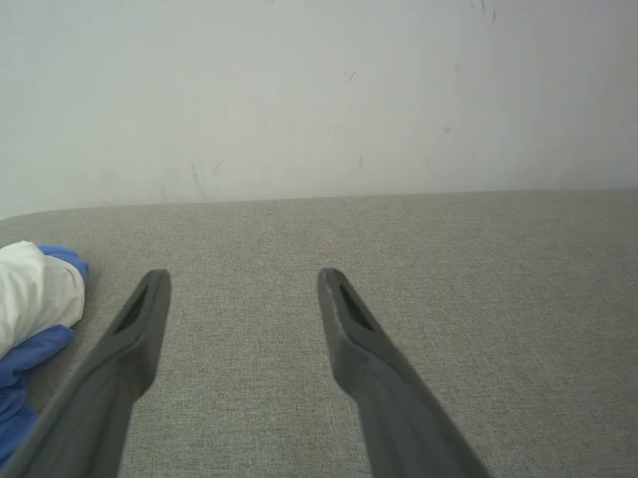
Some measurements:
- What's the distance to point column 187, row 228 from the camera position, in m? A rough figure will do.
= 0.40
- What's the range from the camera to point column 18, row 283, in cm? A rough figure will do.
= 22
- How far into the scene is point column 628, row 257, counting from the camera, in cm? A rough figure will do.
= 40
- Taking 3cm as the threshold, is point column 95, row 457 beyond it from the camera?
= yes
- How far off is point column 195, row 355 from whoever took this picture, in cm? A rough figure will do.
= 26
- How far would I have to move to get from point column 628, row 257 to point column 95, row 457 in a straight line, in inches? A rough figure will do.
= 19
